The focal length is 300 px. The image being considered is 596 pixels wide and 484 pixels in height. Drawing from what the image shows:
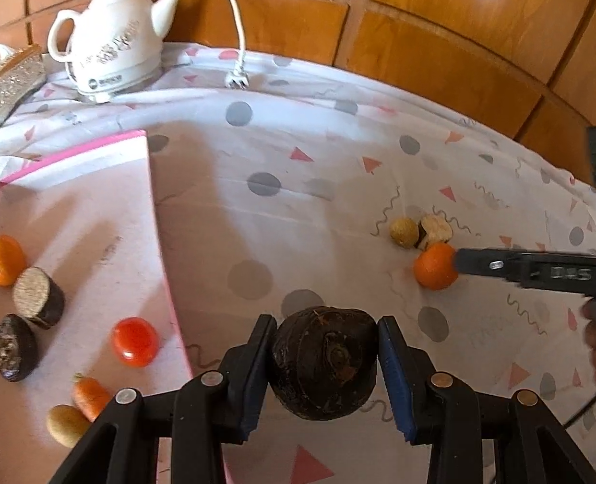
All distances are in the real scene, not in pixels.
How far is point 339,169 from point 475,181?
0.706 feet

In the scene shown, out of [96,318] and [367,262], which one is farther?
[367,262]

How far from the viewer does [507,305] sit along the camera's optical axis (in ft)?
0.771

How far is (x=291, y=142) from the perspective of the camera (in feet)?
1.033

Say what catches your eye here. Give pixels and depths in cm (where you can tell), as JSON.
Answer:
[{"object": "yellowish fruit", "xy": [402, 231], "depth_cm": 24.3}, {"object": "potato", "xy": [66, 425]}, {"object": "red tomato", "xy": [135, 341], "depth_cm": 13.9}, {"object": "pink-rimmed tray", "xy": [160, 247]}, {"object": "carrot", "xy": [90, 394]}, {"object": "loose orange", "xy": [434, 267], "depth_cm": 20.9}]

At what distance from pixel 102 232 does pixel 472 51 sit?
1.855 ft

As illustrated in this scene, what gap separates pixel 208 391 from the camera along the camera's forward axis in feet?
0.224

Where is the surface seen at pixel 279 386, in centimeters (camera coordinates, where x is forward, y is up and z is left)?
(9.2, -4.9, 0.7)

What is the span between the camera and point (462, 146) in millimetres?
364

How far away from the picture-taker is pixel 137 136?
240mm

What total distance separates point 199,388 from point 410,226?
22.0 cm

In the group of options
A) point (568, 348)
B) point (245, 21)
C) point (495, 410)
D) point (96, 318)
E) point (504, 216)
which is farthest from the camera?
point (245, 21)

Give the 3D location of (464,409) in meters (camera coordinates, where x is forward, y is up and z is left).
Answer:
(0.055, -0.041, -0.040)

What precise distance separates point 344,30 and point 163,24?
28.2cm

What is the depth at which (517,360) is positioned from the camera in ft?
0.640

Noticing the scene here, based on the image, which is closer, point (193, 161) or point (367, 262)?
point (367, 262)

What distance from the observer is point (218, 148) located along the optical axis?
0.937ft

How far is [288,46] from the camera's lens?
16.32 inches
